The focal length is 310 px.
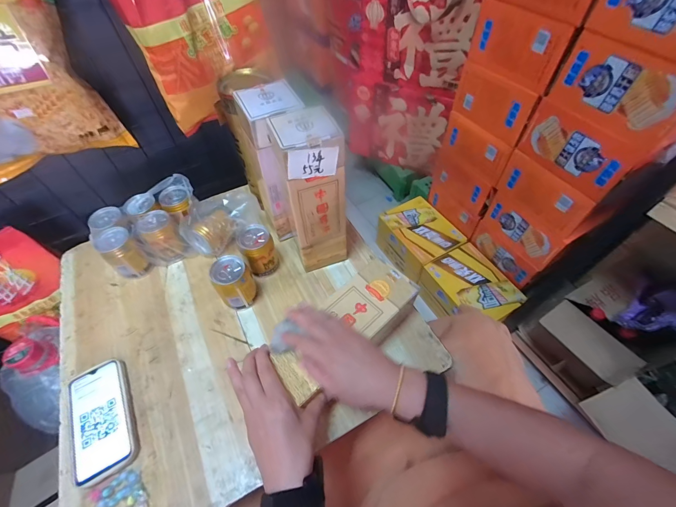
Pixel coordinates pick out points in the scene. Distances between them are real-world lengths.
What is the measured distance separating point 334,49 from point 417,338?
5.002 feet

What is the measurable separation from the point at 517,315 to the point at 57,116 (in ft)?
4.169

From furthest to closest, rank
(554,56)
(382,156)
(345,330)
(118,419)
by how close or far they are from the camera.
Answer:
(382,156), (554,56), (118,419), (345,330)

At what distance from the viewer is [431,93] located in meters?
1.136

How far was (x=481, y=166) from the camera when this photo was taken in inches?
36.81

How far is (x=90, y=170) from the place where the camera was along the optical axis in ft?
2.204

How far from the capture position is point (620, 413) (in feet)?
2.149

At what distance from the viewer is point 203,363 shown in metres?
0.517

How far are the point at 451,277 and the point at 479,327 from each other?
43.9 cm

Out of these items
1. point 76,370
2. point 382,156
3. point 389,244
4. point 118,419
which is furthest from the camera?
point 382,156

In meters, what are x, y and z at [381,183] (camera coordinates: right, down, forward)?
(0.215, -0.347, 1.543)

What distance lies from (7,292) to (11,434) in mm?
404

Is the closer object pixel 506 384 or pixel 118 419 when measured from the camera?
pixel 118 419

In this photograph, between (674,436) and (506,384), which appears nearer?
(506,384)

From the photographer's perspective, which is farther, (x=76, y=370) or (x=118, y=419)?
(x=76, y=370)

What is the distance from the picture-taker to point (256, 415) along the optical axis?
37.1 centimetres

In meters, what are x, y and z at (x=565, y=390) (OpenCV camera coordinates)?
(0.679, 0.409, 0.922)

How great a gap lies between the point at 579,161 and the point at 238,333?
31.61 inches

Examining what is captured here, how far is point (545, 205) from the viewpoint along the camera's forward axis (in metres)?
0.810

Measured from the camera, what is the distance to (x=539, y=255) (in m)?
0.886

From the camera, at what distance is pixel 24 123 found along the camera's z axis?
0.490 m

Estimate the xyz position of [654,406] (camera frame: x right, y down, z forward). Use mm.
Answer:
(647, 313, 632)

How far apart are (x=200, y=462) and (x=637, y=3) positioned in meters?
0.984
